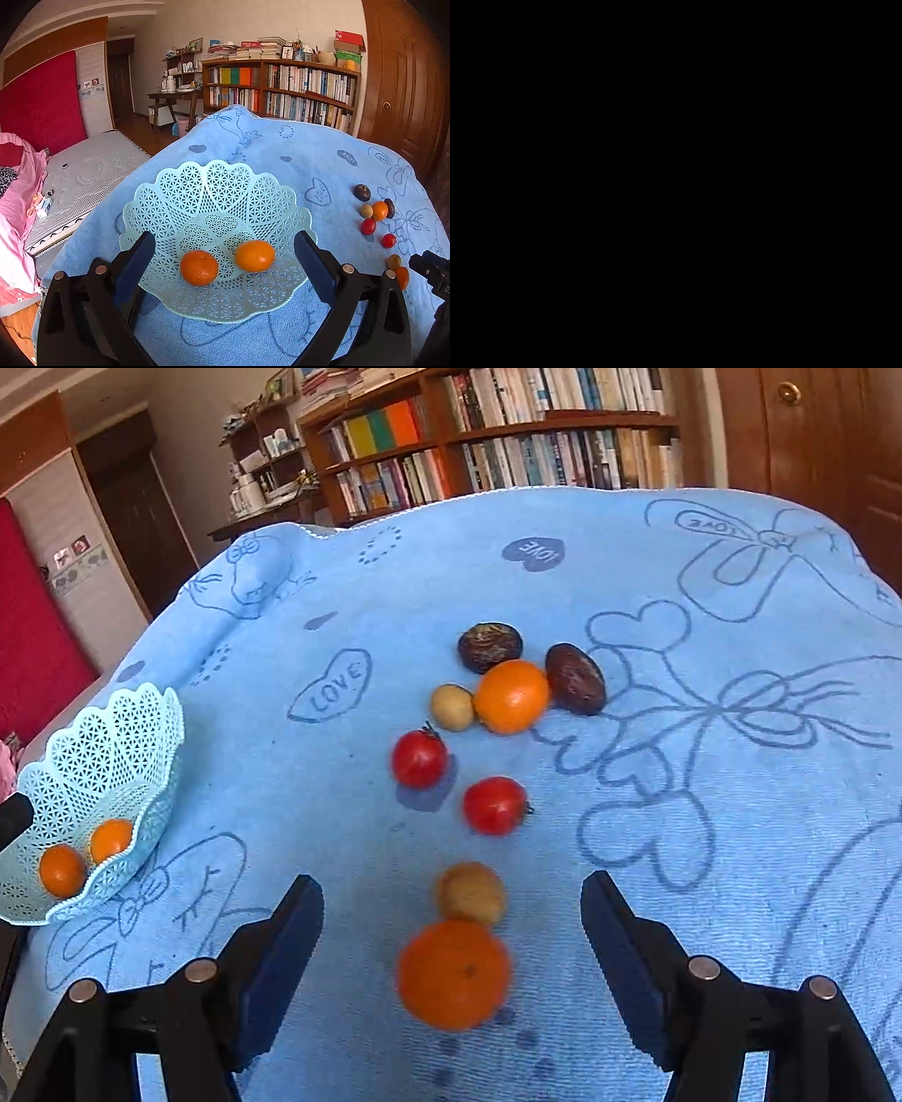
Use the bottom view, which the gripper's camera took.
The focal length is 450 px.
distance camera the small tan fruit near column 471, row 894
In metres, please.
~0.155 metres
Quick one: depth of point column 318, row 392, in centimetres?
~141.4 centimetres
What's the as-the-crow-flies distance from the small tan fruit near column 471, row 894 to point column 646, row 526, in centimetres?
~42.2 centimetres
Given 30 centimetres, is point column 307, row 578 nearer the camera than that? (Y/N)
N
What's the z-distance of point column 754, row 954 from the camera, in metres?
~0.122 metres
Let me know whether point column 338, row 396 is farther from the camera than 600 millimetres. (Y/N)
Y
